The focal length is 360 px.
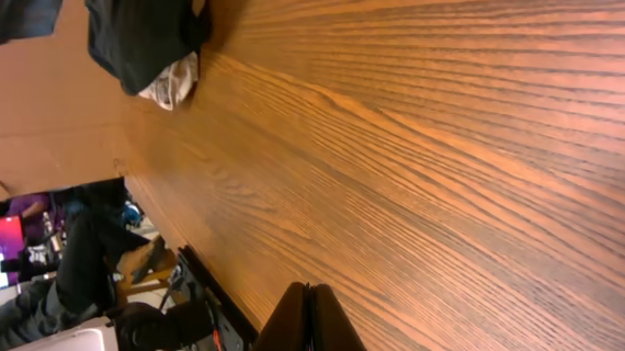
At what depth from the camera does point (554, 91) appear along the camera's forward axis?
21.8 cm

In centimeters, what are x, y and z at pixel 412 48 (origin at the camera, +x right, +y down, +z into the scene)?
(8.0, -10.2, 28.4)

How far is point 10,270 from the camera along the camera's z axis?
2.248 m

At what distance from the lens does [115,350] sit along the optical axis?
45.7cm

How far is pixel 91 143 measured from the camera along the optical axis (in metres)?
0.887

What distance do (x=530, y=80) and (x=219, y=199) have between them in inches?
17.77

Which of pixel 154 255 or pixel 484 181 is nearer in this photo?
pixel 484 181

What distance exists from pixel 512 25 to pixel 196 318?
0.542 metres

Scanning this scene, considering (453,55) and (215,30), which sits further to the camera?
(215,30)

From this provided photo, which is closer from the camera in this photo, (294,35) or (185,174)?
(294,35)

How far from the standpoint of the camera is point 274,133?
43.3cm

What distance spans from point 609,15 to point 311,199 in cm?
28.5

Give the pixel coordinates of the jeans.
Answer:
(6, 8)

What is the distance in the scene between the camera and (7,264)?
2260mm

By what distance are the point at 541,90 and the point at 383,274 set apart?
7.92 inches

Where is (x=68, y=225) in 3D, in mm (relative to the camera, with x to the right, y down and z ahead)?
(-1473, 301, 2116)

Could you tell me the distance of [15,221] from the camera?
270.3 centimetres

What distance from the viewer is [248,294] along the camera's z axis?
534mm
